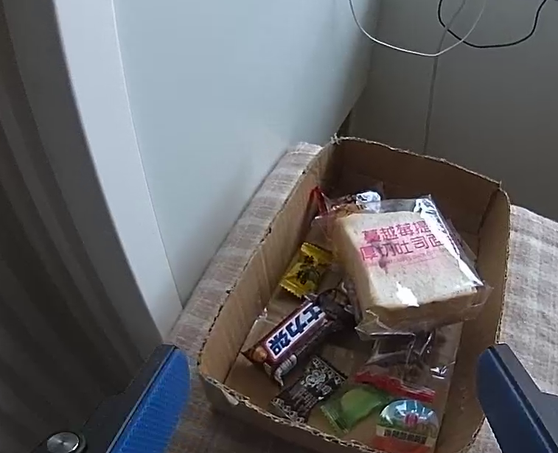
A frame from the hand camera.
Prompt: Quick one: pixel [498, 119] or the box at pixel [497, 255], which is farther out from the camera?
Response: pixel [498, 119]

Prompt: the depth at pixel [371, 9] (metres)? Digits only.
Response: 0.648

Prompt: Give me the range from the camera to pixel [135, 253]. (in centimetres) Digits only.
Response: 27.2

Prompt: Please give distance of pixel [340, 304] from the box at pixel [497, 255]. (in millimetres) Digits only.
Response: 131

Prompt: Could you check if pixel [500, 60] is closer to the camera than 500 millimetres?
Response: No

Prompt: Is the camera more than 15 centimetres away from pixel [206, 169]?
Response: Yes

